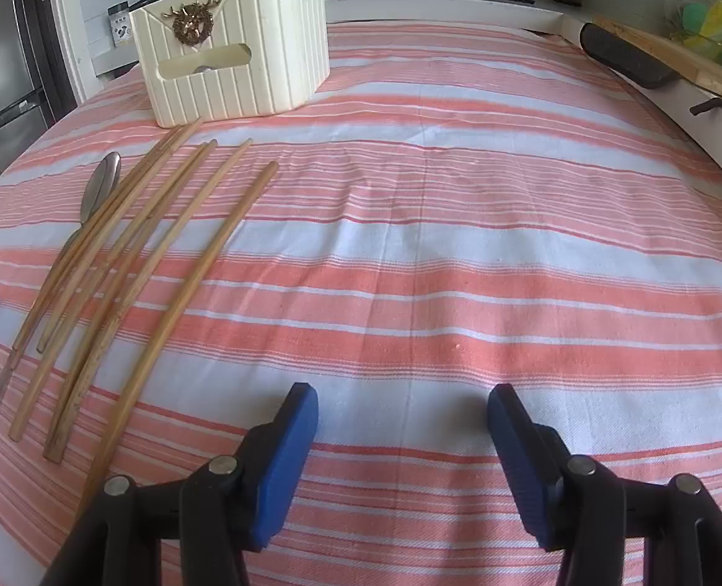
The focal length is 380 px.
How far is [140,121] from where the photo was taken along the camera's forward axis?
328 mm

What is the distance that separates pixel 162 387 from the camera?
0.433 ft

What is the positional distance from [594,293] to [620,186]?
0.110 m

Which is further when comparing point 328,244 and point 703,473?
point 328,244

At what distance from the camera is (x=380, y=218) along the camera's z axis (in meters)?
0.186

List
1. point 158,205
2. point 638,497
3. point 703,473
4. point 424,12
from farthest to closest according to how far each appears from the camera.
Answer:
1. point 424,12
2. point 158,205
3. point 703,473
4. point 638,497

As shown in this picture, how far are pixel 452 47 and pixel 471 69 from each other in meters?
0.124

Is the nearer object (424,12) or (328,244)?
(328,244)

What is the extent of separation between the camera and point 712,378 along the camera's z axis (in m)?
0.106

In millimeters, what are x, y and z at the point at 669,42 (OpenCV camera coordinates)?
(448, -382, 331)

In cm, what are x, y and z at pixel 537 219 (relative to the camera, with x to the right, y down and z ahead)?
(8.8, -3.7, 17.6)

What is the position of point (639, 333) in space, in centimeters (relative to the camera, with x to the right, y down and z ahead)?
(11.5, 1.7, 12.7)

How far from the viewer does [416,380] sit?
12.7cm

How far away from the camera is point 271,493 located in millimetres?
73

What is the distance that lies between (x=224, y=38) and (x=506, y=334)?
0.289 metres

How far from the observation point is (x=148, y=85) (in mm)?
274

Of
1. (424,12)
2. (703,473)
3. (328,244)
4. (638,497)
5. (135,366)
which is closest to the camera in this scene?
(638,497)

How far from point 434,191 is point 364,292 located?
7.8 cm

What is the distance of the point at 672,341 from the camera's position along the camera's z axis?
0.122m

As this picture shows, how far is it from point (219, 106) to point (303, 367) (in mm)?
261

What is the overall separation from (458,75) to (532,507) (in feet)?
1.183

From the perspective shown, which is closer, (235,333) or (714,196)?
(235,333)

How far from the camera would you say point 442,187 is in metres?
0.200
